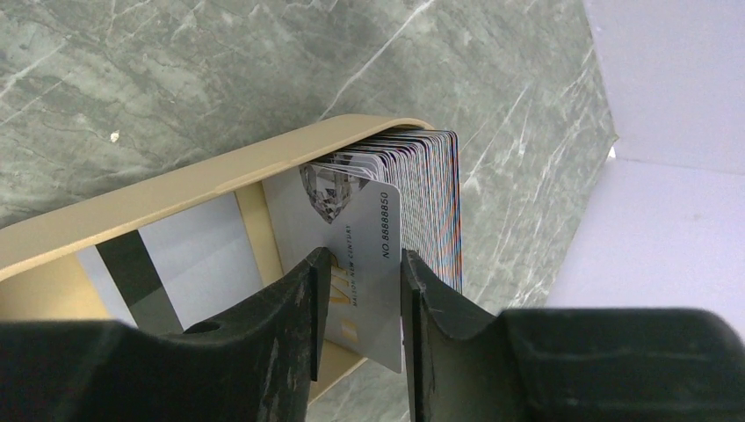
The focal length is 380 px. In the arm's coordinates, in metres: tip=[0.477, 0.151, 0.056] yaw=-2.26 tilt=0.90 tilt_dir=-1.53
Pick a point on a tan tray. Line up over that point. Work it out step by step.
Tan tray: at (47, 290)
Going straight down, the gripper lands at: (364, 256)
Error right in the picture ≈ -0.094 m
Error up in the picture ≈ 0.004 m
Picture right, in the arm's axes = (cos(yaw), sin(yaw)) = (cos(-2.26), sin(-2.26)) = (-0.636, -0.772)
Picture up, in the arm's axes = (-sin(yaw), cos(yaw)) = (0.772, -0.636)
Move = error right · picture right + error up · picture up = -0.094 · (-0.636, -0.772) + 0.004 · (0.772, -0.636) = (0.063, 0.070) m
New position = tip + move = (0.477, 0.151) + (0.063, 0.070) = (0.540, 0.221) m
Distance to move = √(0.063² + 0.070²) = 0.094 m
Lined up before moving (within 0.02 m)? 0.094 ≥ 0.02, so no
